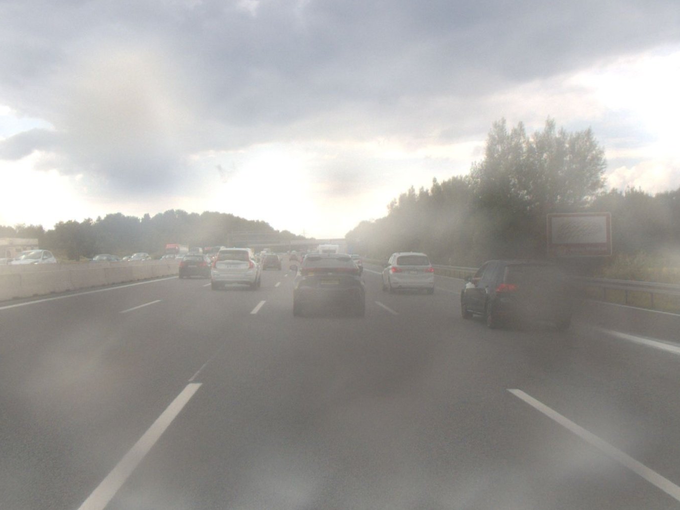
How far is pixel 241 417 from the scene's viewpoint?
7.52 metres

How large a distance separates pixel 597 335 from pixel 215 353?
782cm

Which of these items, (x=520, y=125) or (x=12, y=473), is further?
(x=520, y=125)

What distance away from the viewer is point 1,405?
25.6ft

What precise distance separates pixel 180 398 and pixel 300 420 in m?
1.63

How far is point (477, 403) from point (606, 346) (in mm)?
6106

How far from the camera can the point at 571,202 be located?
5350cm

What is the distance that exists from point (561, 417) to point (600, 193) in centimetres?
4745

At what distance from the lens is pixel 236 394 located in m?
8.64

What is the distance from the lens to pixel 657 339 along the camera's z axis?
14.8 meters

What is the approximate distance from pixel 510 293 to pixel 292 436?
10261 mm

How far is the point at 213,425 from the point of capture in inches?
284

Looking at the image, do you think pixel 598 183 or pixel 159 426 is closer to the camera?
pixel 159 426

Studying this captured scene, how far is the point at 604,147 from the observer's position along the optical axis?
50093mm

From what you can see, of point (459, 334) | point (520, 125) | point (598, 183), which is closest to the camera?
point (459, 334)

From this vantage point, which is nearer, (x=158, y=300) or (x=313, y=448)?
(x=313, y=448)

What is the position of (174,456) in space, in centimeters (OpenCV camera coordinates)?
(-131, 152, 640)

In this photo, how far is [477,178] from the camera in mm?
53983

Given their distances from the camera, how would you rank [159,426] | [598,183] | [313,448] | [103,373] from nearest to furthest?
[313,448], [159,426], [103,373], [598,183]

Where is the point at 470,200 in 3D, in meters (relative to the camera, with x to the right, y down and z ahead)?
(8.64, -3.44, 54.32)

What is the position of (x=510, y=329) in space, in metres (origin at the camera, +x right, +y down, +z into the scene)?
(3.36, 1.40, 16.24)

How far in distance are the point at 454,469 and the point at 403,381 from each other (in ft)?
12.6

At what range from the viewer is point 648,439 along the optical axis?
6.89 metres
